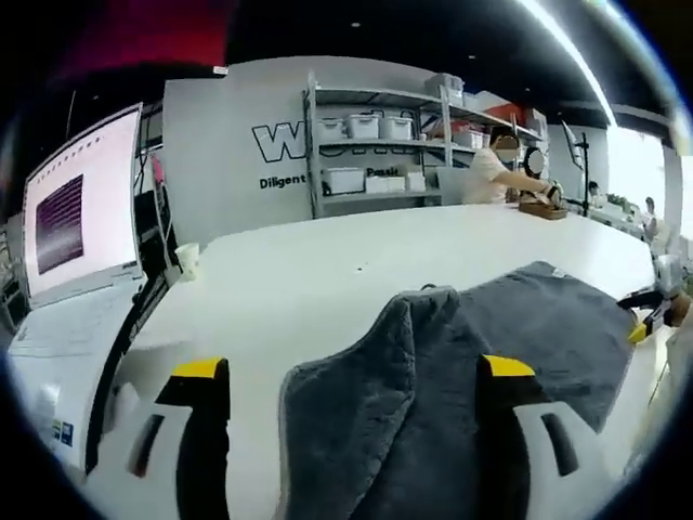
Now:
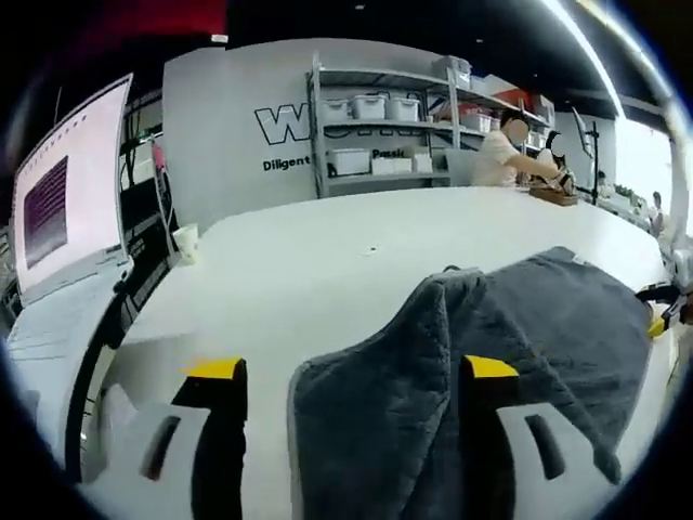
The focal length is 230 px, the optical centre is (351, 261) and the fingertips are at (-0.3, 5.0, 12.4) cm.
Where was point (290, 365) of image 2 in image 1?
[281, 370]
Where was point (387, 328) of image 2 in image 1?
[364, 339]
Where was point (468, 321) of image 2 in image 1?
[438, 333]
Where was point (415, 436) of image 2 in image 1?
[381, 426]
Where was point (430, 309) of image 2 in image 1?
[397, 322]
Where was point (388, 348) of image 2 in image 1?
[364, 355]
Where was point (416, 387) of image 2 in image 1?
[386, 387]
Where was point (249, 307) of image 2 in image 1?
[246, 320]
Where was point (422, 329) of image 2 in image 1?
[391, 339]
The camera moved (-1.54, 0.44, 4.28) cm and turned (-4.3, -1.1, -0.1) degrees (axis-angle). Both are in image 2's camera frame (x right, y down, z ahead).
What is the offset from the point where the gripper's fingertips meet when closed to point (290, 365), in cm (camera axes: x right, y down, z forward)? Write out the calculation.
Same point in image 1: (281, 370)
Lens distortion: too large to triangulate
Depth ≈ 21.5 cm
Right of the camera ≈ -6.3 cm
Down from the camera ≈ 10.9 cm
From the fingertips = (right, down, depth) − fingertips = (-6.3, 10.9, 21.5) − (-0.3, 5.0, 12.4) = (-6.0, 5.9, 9.1) cm
Would closing now pinch that exact spot? no
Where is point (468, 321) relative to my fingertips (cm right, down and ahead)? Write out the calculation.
Same point in image 1: (438, 333)
Lens distortion: too large to triangulate
Depth ≈ 23.3 cm
Right of the camera ≈ 13.5 cm
Down from the camera ≈ 6.9 cm
From the fingertips = (right, down, depth) − fingertips = (13.5, 6.9, 23.3) − (-0.3, 5.0, 12.4) = (13.8, 1.9, 10.9) cm
Would closing now pinch that exact spot? no
